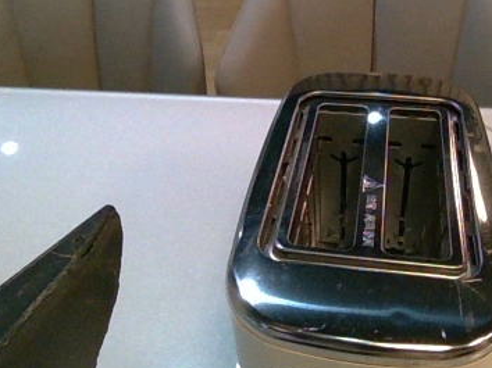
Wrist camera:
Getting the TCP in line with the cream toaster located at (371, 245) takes 29 mm right and 149 mm down.
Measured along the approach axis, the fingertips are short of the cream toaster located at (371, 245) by 148 mm.
